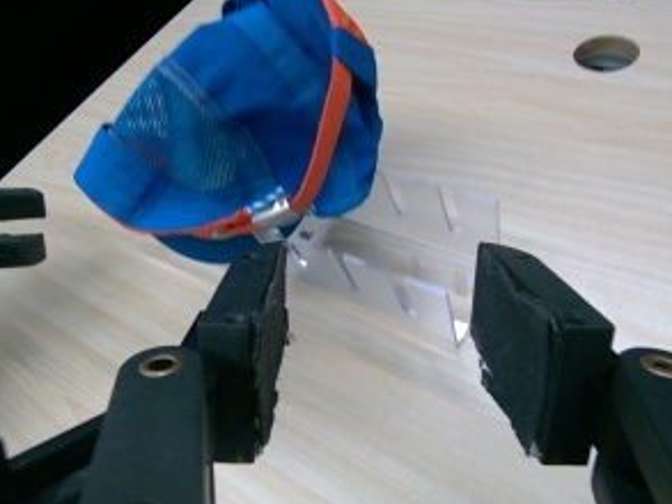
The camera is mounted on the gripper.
Operator: Where in the image can you see the cap?
Robot: column 241, row 122
